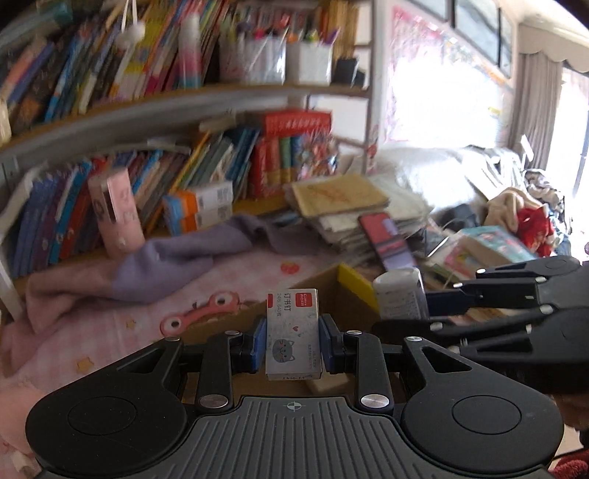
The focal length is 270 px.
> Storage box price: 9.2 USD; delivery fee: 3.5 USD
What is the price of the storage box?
The storage box costs 9.2 USD.
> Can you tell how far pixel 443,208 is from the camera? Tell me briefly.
104.8 cm, roughly.
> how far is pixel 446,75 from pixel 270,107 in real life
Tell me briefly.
I get 123.1 cm.
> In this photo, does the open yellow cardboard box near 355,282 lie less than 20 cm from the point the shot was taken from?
No.
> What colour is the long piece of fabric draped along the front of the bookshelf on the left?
It is a muted purple that turns pinkish toward the left end.
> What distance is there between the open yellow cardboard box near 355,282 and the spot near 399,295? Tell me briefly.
Roughly 16.5 cm.
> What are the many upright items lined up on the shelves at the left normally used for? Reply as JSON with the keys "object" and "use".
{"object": "books", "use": "reading"}
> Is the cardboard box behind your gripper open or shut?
The cardboard box is open.
